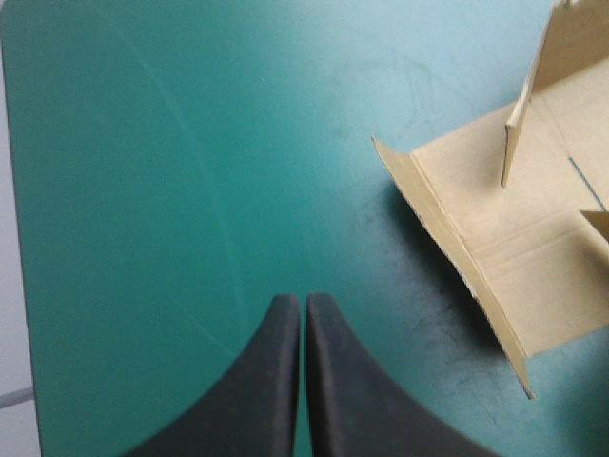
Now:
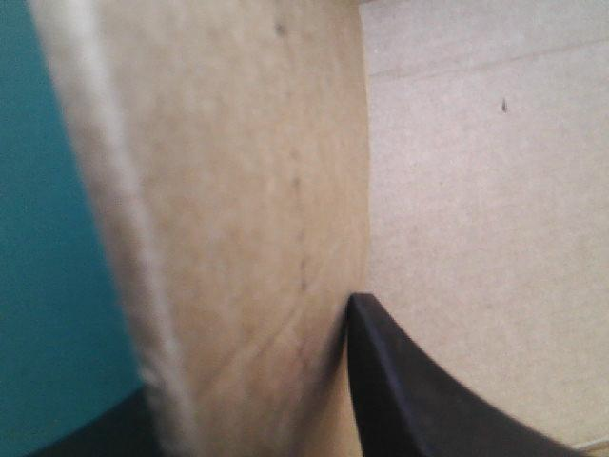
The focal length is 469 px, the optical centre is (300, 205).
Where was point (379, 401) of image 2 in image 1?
on the gripper
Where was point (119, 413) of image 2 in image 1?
on the gripper
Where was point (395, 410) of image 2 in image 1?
on the gripper
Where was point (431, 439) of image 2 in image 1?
on the gripper
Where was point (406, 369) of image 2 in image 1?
on the gripper
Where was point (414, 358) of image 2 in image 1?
on the gripper
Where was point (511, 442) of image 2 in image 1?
on the gripper
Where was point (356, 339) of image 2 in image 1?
on the gripper
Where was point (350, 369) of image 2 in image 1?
on the gripper
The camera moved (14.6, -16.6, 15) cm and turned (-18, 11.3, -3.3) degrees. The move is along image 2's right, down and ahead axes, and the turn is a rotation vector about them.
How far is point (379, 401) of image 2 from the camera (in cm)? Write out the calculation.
In image 1: it moves with the camera, so can't triangulate
Estimated depth ≈ 8.5 cm
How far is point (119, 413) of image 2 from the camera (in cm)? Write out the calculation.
In image 1: it moves with the camera, so can't triangulate
Estimated depth ≈ 6.8 cm
